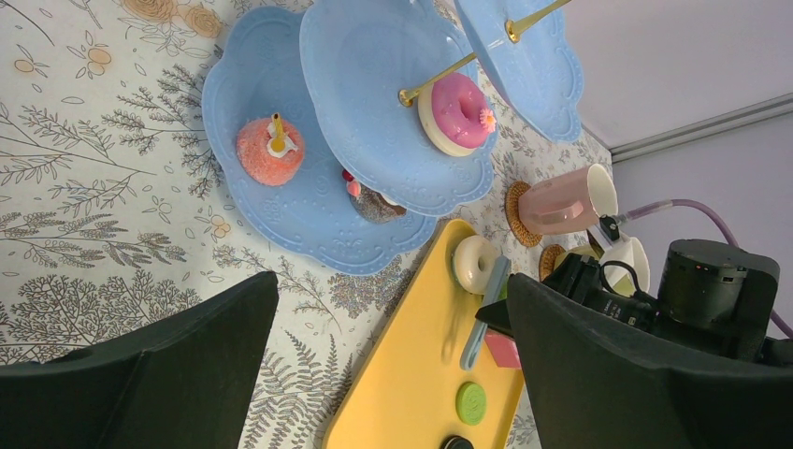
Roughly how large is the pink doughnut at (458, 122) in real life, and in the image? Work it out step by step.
Actual size ≈ 6.2 cm
Edge pixels: (433, 84), (479, 146)
Apparent size = √((479 - 433)² + (146 - 84)²) = 77 px
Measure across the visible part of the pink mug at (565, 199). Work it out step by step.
Actual size ≈ 7.6 cm
Edge pixels: (558, 176), (576, 231)
Apparent size = √((576 - 558)² + (231 - 176)²) = 58 px
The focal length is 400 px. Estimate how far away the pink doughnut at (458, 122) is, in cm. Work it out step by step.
Depth = focal length · actual size / apparent size = 400 · 6.2 / 77 = 32.2 cm
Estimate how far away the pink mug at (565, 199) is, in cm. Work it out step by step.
Depth = focal length · actual size / apparent size = 400 · 7.6 / 58 = 52.4 cm
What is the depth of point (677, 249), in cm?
31.6
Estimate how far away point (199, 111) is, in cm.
31.7
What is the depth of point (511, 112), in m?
0.637
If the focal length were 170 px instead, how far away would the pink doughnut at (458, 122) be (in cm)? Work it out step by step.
Depth = focal length · actual size / apparent size = 170 · 6.2 / 77 = 13.7 cm
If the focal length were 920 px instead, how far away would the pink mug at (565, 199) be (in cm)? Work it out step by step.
Depth = focal length · actual size / apparent size = 920 · 7.6 / 58 = 120.6 cm
